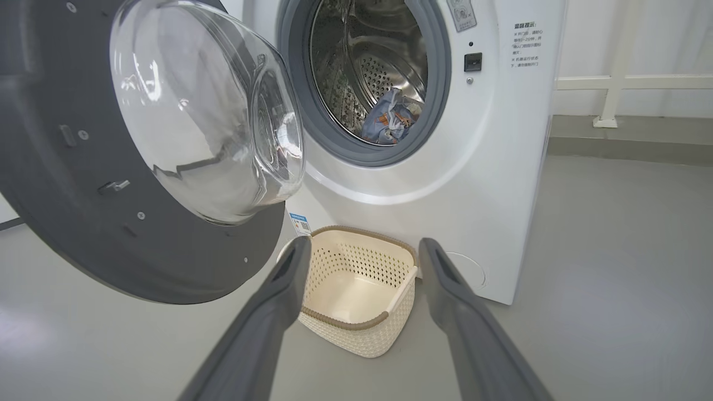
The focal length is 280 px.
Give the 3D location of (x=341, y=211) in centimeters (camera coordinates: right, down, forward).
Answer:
(-3.1, 2.8, 61.1)

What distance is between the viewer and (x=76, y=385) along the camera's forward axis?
0.546 m

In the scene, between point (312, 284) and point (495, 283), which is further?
point (312, 284)

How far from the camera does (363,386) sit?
0.451 meters

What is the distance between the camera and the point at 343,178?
57.0cm

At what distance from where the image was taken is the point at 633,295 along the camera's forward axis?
48.2 centimetres

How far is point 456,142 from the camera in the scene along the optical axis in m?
0.403

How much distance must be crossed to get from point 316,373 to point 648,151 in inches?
44.65

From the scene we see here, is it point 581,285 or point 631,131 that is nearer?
point 581,285

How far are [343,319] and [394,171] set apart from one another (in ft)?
1.065

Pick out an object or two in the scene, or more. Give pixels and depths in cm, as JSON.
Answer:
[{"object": "rail", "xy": [629, 83], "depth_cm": 77.5}, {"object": "clothes", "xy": [390, 119], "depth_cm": 52.7}, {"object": "basket", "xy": [356, 340], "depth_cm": 42.6}]

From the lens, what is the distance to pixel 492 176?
1.266ft

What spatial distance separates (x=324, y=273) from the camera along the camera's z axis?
65.3cm

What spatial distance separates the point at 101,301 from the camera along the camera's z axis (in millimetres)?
765

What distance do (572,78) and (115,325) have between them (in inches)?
58.71

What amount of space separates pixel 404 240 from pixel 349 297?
7.49 inches

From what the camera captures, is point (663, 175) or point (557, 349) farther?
point (663, 175)

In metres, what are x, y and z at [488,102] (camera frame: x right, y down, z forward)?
(0.171, -0.125, 0.349)
